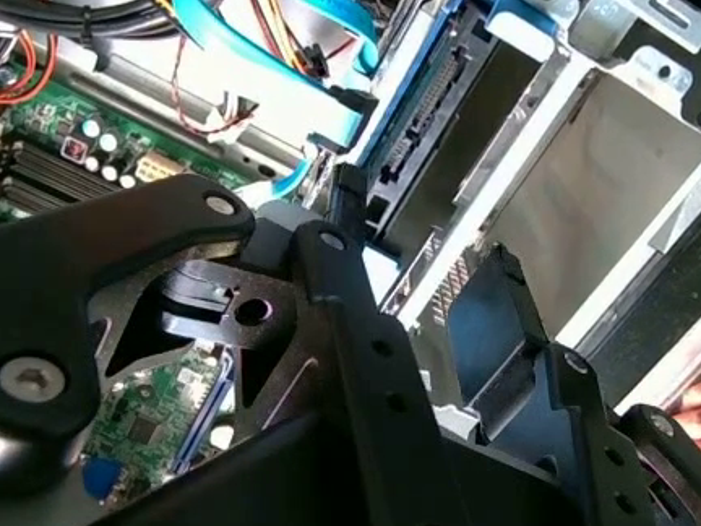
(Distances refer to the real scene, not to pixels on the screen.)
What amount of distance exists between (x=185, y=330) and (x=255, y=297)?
0.51 inches

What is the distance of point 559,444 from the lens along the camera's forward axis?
0.096 m

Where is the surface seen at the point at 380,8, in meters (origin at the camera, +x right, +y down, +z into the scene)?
(0.012, -0.104, 0.265)

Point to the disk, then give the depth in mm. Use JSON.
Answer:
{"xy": [424, 129], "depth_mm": 172}

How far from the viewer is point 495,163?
175mm

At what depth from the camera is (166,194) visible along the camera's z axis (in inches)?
4.16

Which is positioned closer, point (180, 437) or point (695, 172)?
point (695, 172)

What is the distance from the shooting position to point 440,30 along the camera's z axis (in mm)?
165

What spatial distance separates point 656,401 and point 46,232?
40.6 cm

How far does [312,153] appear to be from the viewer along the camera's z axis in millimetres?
254

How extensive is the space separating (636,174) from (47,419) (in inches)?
8.21

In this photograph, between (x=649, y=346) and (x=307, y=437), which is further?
(x=649, y=346)

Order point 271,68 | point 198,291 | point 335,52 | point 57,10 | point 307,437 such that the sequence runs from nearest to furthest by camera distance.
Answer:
point 307,437, point 198,291, point 271,68, point 57,10, point 335,52

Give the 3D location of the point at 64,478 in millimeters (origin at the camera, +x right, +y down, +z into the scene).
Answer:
(-31, 23, 69)

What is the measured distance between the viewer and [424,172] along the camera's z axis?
17.7 cm

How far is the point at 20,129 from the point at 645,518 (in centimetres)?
32.1

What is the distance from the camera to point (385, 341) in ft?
0.303

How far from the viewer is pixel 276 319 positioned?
111mm
